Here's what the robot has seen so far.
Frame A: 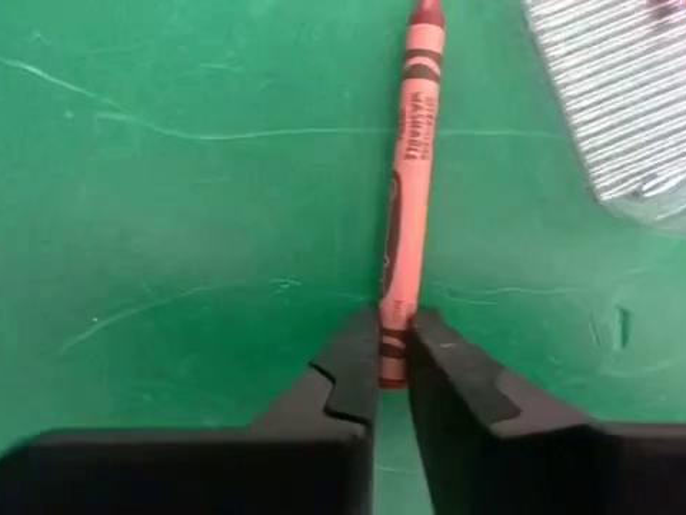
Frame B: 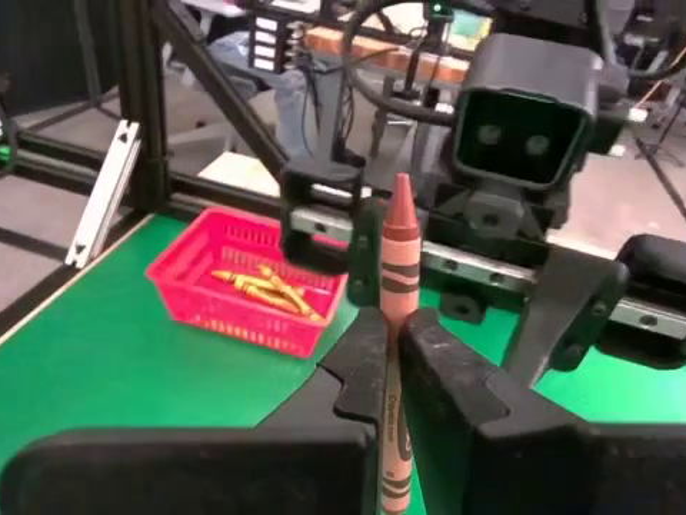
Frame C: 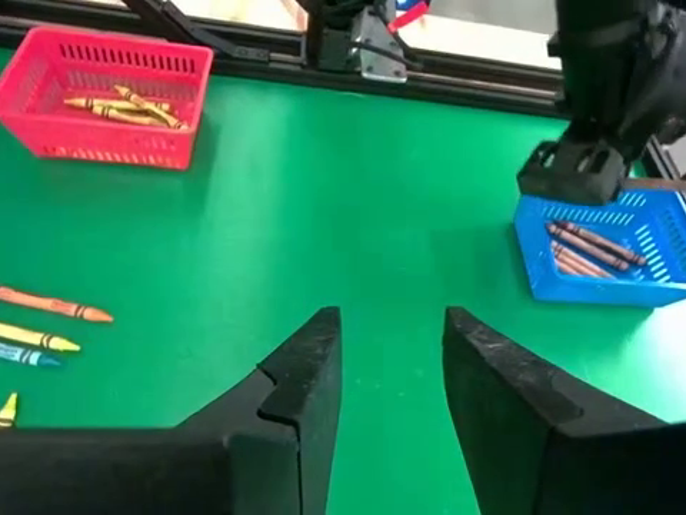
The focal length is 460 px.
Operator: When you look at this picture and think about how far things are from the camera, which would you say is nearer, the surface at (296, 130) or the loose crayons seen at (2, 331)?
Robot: the loose crayons seen at (2, 331)
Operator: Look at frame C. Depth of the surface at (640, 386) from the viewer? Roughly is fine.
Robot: 0.36 metres
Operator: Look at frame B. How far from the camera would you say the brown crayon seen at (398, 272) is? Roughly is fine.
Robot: 0.10 metres
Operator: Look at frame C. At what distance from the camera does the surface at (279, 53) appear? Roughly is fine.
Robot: 0.51 metres
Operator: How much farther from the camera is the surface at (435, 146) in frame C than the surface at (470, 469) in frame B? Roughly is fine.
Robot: 0.42 metres
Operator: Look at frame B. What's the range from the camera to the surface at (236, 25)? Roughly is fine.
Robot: 1.65 metres
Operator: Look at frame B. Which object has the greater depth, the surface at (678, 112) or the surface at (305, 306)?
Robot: the surface at (678, 112)
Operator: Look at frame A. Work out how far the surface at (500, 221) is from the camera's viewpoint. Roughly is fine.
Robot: 0.11 metres
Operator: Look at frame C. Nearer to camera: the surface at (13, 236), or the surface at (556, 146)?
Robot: the surface at (556, 146)
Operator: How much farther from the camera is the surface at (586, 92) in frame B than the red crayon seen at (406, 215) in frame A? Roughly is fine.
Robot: 0.06 metres
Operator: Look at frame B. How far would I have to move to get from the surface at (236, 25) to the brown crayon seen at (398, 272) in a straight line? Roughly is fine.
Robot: 1.80 metres
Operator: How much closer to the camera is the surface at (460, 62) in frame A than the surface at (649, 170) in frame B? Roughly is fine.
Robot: 3.08 metres
